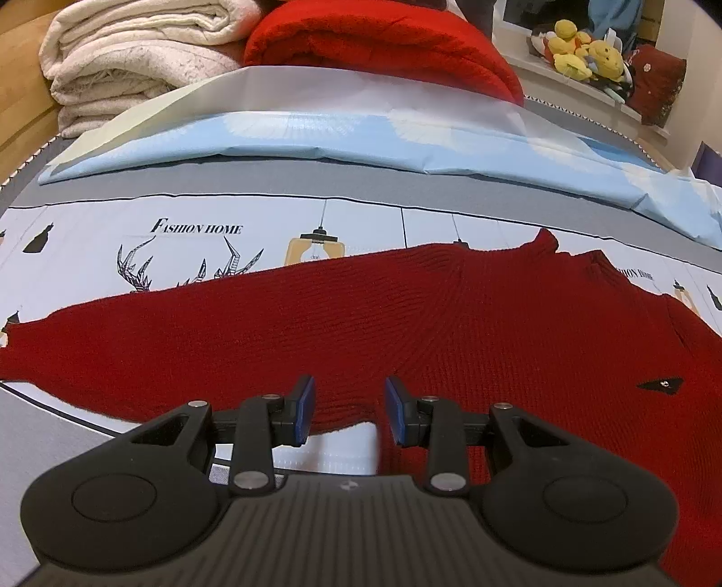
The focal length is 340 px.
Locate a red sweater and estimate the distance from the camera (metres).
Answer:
(361,316), 0.297 metres

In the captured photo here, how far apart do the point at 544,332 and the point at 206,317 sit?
324 millimetres

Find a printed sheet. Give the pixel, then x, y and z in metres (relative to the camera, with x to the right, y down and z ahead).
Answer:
[203,235], at (-0.177, -0.080, 0.371)

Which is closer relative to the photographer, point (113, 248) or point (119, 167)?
point (113, 248)

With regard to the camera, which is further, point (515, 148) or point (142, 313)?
point (515, 148)

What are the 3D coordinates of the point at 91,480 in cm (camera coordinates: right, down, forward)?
(-5.5, 3.8, 4.8)

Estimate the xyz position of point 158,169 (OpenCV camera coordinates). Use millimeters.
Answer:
(-330, -226, 474)

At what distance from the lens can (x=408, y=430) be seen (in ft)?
0.322

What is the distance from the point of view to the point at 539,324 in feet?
0.983

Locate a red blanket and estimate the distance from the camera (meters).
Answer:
[384,40], 0.469 meters

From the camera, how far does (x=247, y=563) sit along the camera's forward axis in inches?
1.52

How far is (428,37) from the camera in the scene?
451mm

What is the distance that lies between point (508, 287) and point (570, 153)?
517 mm

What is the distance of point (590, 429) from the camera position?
0.759ft

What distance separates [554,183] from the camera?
50.2cm

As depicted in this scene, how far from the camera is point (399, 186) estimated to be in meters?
0.463

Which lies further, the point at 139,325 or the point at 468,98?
the point at 468,98

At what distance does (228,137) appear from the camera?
1.609 ft

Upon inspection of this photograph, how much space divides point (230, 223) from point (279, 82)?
32.1cm

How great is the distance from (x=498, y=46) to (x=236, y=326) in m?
1.396
